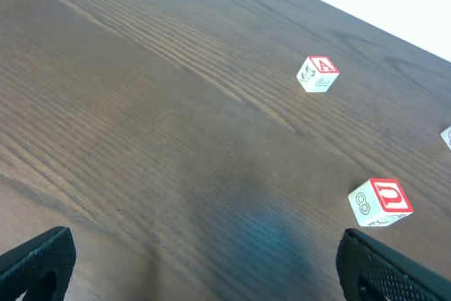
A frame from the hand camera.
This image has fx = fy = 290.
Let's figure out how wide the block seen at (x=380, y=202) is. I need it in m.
0.043
